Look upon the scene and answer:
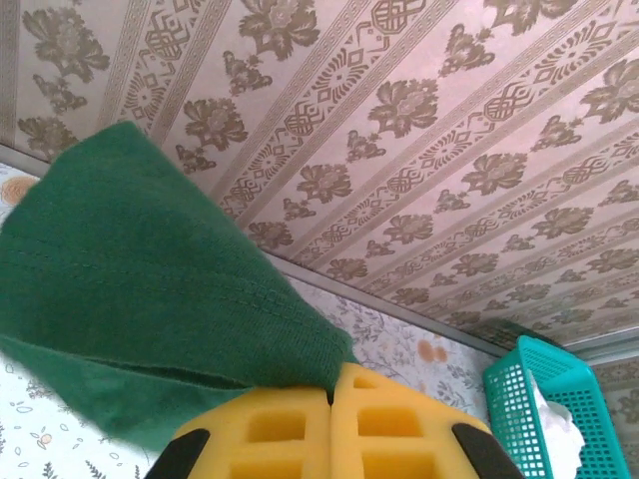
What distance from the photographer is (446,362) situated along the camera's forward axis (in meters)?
0.692

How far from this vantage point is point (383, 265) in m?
0.609

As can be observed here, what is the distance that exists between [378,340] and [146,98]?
1.531 ft

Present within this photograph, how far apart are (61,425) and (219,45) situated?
14.42 inches

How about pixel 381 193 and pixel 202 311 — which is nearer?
pixel 202 311

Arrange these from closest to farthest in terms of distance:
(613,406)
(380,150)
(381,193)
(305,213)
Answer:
(380,150)
(381,193)
(305,213)
(613,406)

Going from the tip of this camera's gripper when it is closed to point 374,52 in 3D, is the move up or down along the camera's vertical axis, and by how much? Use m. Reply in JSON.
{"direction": "up", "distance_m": 0.195}

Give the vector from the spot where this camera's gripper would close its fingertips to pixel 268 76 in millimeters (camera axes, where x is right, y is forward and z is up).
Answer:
(-52, 262, 185)

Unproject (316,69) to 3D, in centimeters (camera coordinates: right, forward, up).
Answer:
(-0.6, 34.7, 15.3)

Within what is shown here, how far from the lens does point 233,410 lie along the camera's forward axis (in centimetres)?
6.9

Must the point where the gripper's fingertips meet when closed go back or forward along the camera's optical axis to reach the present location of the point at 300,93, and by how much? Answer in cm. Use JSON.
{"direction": "forward", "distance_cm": 27.5}

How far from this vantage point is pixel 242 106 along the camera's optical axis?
0.384 m

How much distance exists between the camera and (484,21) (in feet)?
1.000

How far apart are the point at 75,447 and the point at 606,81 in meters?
0.574

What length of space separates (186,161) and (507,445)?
2.184 ft

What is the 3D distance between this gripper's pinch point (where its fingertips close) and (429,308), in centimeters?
66.3

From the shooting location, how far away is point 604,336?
0.769 meters

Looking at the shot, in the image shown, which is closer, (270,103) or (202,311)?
(202,311)

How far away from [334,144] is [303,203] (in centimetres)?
10.6

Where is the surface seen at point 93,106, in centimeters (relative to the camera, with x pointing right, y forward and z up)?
(-23.5, 39.5, 13.7)

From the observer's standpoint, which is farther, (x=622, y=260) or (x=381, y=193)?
(x=622, y=260)

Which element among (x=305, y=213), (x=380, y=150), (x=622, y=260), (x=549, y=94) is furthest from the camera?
(x=622, y=260)

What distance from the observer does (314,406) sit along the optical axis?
70 mm

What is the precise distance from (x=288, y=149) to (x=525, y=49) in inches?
9.44

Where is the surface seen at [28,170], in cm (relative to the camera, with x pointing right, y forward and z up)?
(-33.2, 43.3, 7.9)

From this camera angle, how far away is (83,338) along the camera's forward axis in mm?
88

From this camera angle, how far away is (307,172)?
17.83 inches
